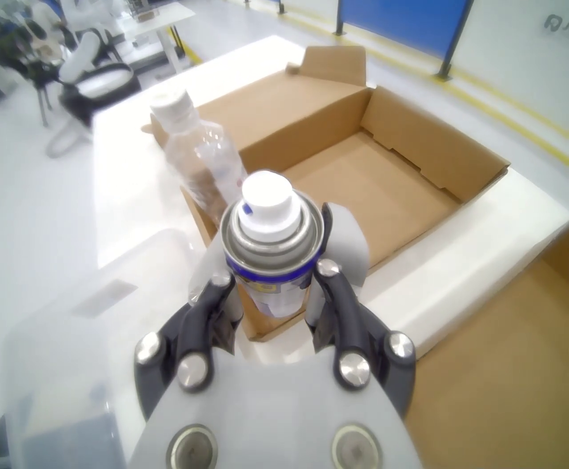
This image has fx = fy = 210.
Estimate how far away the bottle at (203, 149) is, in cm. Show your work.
Real size ≈ 5.6 cm
Endpoints: (173, 171), (226, 133)
Size in pixels = sqrt((226 - 173)^2 + (171 - 133)^2) = 65 px
Depth = focal length * real size / size in pixels = 210 * 5.6 / 65 = 18.1 cm
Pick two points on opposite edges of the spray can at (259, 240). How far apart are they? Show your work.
Real size ≈ 4.0 cm
Endpoints: (220, 227), (317, 259)
Size in pixels = sqrt((317 - 220)^2 + (259 - 227)^2) = 102 px
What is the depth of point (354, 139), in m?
0.354
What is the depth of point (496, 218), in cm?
25.0
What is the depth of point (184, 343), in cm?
6.3
